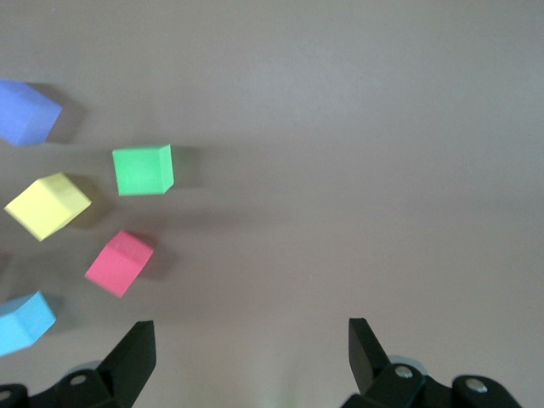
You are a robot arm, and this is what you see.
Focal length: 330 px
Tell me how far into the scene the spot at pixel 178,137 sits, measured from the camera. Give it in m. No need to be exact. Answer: 0.49 m.
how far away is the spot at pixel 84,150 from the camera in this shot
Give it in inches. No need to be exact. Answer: 19 in.
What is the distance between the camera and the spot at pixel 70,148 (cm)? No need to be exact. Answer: 48 cm.
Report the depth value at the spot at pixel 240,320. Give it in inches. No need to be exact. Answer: 23 in.
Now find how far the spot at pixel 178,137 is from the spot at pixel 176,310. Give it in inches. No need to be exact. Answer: 11 in.
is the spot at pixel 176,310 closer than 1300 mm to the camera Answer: Yes.
